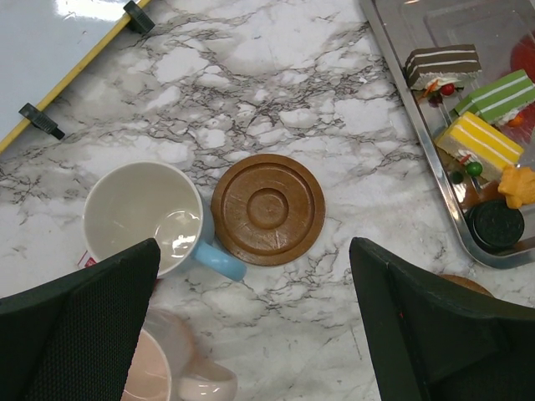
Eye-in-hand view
To be in line with the pink cup at (167, 368), the fingertips should slide 6 cm left.
To be in line with the blue cup at (142, 213), the fingertips should slide 10 cm left.
The separation between the fingertips and the brown saucer at (267, 209) measures 17 cm.
